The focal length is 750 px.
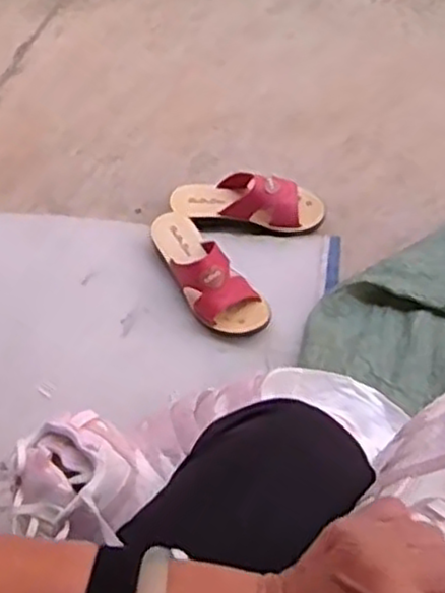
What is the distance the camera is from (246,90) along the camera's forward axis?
132.1cm

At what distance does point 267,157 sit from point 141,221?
247 mm

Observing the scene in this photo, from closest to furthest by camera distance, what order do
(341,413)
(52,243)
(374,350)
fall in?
(341,413) → (374,350) → (52,243)

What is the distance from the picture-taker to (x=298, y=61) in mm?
1358

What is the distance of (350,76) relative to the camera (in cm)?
132.9

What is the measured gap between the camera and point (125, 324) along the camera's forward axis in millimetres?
1073

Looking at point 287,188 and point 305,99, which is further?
point 305,99

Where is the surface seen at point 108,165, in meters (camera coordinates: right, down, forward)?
(-0.188, -0.217, 1.232)

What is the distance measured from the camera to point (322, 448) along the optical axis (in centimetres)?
49.0

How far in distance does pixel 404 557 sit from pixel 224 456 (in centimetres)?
18.1

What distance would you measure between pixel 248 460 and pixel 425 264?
26.30 inches

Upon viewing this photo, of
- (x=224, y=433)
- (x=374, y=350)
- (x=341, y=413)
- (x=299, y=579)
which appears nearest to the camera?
(x=299, y=579)

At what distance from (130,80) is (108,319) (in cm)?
50.1

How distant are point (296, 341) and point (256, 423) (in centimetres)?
53.3

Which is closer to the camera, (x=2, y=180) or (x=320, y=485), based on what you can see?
(x=320, y=485)

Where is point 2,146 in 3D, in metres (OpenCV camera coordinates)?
(-0.375, -0.256, 1.271)

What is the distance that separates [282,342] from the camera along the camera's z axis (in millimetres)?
1036

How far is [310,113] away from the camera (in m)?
1.28

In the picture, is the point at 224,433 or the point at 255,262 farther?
the point at 255,262

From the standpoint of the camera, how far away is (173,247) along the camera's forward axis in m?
1.09

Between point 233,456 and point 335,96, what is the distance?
938 mm

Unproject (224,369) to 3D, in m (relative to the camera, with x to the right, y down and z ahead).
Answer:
(0.002, 0.098, 1.023)

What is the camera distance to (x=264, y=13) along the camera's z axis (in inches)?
56.12
